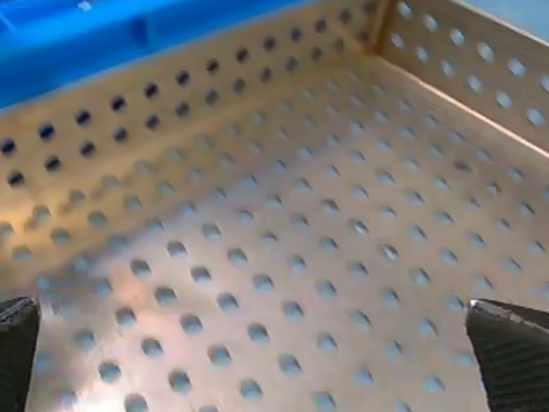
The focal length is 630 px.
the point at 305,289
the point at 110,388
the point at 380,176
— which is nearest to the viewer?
the point at 110,388

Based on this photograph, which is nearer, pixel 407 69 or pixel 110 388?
pixel 110 388

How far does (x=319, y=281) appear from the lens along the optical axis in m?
0.220

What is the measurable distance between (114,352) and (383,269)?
0.099m

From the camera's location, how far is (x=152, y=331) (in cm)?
19.6

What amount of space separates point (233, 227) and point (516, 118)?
5.17 inches

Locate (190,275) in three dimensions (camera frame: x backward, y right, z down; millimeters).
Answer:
(-215, -29, 24)

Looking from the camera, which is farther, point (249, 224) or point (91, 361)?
point (249, 224)

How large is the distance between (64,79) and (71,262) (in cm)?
6.5

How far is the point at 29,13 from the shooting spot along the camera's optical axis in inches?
10.26

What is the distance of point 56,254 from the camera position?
0.214 metres

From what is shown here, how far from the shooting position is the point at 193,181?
0.823 feet

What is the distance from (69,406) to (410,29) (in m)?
0.230

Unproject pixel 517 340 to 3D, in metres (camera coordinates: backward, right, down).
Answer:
(-0.092, 0.034, 0.019)

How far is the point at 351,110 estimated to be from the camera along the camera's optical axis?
293 mm

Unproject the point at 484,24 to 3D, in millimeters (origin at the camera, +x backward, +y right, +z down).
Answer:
(-283, 86, -75)

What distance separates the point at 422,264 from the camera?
9.05 inches

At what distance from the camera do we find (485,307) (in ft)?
0.331

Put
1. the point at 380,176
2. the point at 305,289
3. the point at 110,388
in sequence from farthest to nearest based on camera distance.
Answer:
1. the point at 380,176
2. the point at 305,289
3. the point at 110,388

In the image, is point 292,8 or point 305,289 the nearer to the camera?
point 305,289

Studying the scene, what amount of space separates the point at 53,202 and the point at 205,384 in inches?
3.85

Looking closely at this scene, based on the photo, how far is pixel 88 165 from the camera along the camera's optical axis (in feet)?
0.802

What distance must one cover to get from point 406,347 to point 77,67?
0.146m
